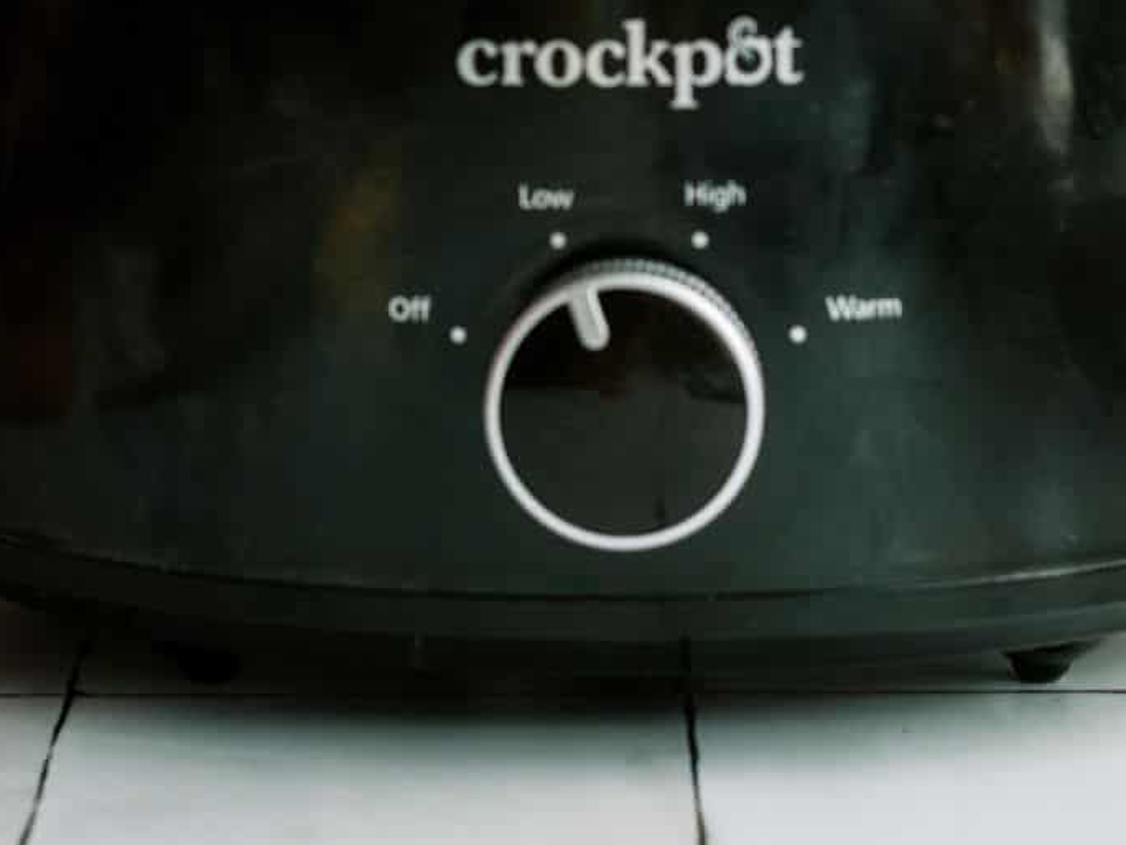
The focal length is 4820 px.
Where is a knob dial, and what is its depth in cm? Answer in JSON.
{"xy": [624, 404], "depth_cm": 100.8}
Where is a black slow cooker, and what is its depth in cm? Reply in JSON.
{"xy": [629, 132], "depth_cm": 101.1}
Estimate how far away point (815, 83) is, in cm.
101.3
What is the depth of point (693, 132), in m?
1.01
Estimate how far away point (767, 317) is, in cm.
101.3
